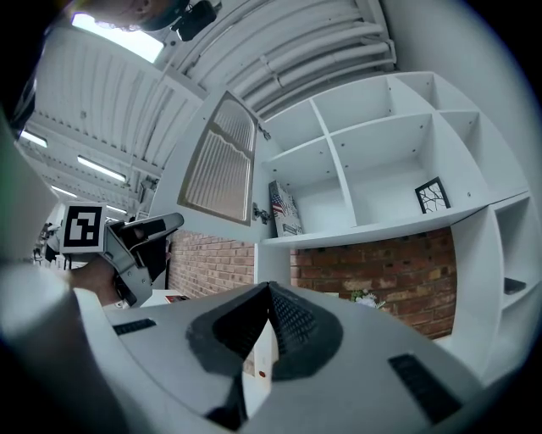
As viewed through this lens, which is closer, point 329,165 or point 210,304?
point 210,304

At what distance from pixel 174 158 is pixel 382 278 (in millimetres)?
765

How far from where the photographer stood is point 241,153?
411mm

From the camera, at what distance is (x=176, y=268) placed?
55.93 inches

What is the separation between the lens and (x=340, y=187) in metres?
0.520

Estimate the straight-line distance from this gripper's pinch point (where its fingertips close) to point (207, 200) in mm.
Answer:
247

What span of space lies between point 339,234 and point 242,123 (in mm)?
532

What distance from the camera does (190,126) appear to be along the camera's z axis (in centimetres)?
26.1

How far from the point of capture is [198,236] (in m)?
1.237

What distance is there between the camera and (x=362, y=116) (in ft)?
1.570

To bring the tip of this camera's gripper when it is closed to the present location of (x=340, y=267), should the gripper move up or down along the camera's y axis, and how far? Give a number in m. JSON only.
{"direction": "down", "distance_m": 0.159}

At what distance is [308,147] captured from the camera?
1.318 feet

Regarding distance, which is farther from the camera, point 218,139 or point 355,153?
point 355,153

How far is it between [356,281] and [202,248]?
1220 millimetres

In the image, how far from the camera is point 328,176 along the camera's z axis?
1.788 feet

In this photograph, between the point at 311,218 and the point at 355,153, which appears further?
the point at 311,218

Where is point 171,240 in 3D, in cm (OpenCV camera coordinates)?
(-164.8, 36.8, 180.3)

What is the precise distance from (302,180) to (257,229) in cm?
33.8

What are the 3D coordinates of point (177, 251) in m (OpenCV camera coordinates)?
(-1.289, 0.459, 1.515)

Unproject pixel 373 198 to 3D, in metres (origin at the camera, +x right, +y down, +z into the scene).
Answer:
(0.415, -0.079, 0.433)

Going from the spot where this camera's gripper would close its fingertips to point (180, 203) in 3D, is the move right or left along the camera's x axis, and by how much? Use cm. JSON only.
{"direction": "left", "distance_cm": 17.7}

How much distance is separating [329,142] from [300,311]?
1.439 ft

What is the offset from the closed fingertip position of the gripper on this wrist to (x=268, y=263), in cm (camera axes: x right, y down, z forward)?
(-0.1, 10.0, 31.4)

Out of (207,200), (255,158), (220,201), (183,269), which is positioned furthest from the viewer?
(183,269)

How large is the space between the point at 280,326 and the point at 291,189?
2.065 feet

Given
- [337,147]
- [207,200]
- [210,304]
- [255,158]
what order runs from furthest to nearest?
[255,158]
[337,147]
[207,200]
[210,304]

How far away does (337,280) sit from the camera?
48.1 cm
